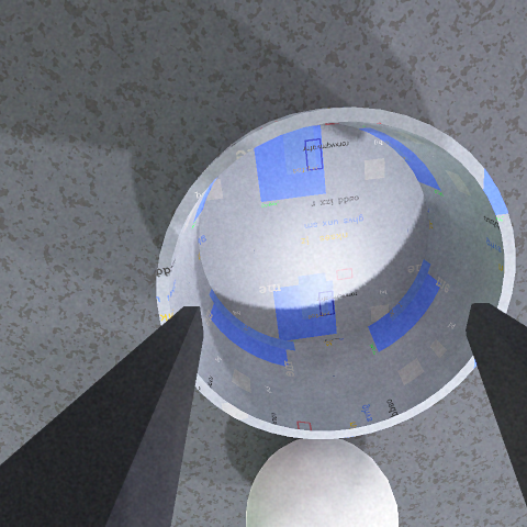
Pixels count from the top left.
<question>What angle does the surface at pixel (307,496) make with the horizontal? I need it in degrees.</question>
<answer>~64°</answer>
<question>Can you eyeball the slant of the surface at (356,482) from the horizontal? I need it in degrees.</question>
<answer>~75°</answer>
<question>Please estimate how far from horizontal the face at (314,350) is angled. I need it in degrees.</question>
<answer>~84°</answer>
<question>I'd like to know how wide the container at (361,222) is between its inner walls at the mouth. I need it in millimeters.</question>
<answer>~104 mm</answer>
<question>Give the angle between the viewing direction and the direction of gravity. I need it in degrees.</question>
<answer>~22°</answer>
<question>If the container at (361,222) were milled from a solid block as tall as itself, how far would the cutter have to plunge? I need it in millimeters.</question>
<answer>~51 mm</answer>
